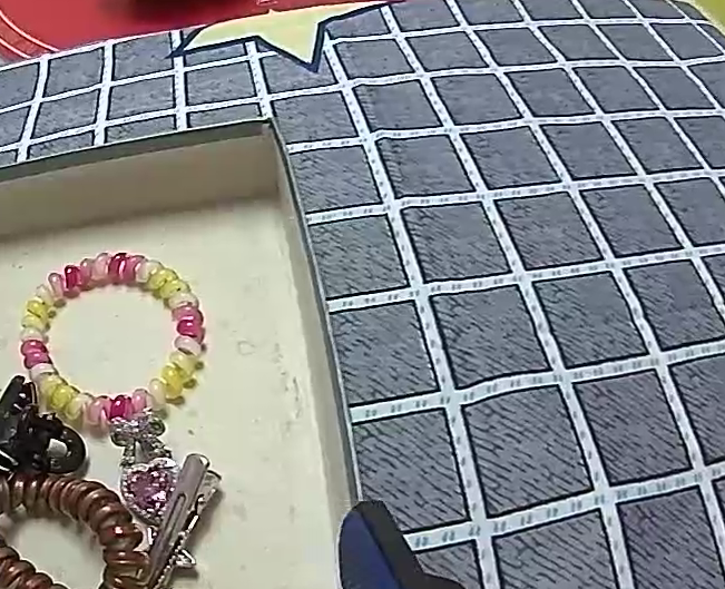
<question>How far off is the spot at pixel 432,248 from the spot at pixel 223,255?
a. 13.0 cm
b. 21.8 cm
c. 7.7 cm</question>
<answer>c.</answer>
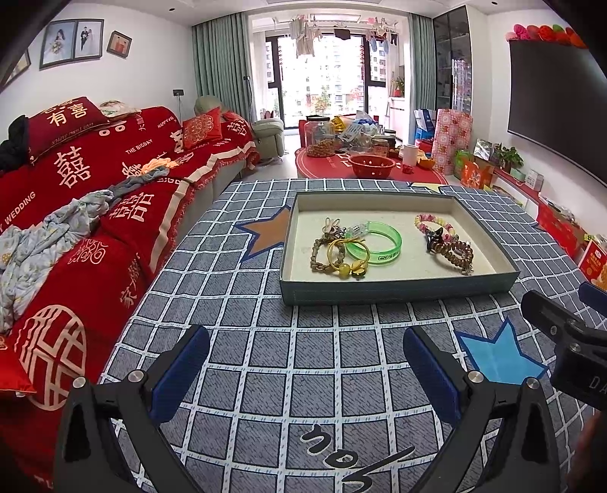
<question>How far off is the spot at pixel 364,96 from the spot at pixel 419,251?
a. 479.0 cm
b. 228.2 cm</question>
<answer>a.</answer>
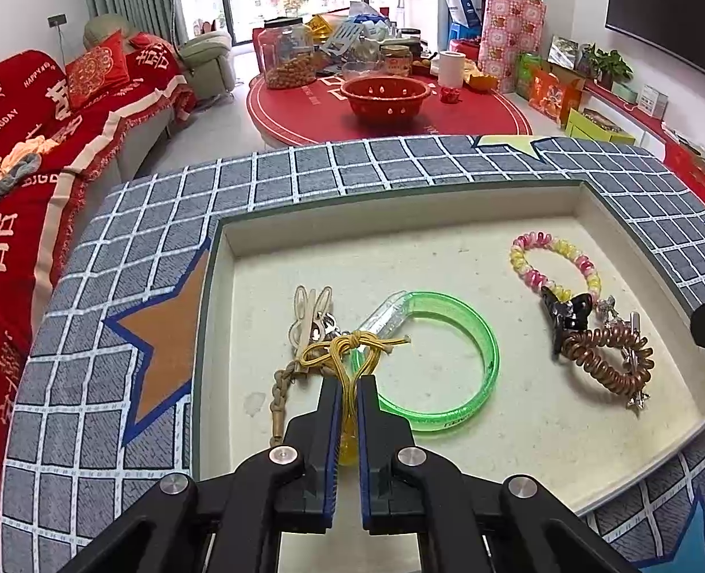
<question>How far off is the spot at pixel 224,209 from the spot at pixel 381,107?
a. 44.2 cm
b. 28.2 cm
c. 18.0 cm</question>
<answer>a.</answer>
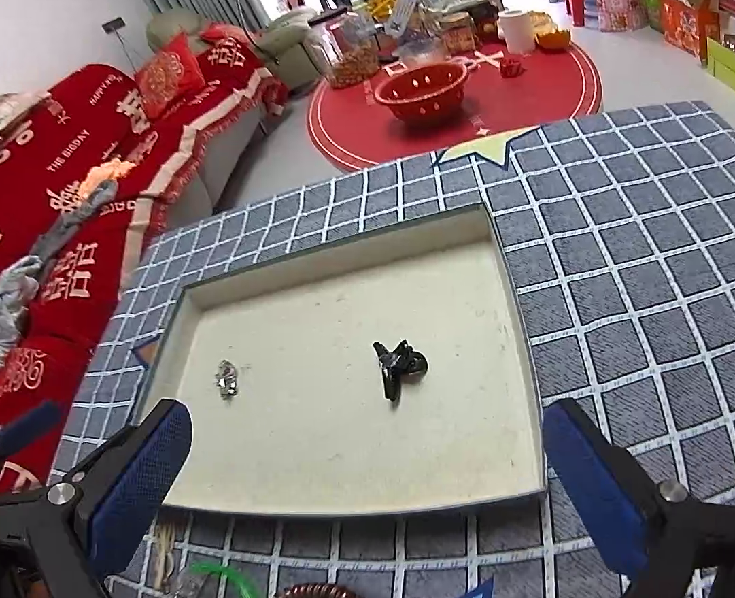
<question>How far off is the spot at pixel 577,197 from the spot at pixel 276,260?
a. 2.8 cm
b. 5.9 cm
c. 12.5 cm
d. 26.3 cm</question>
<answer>d.</answer>
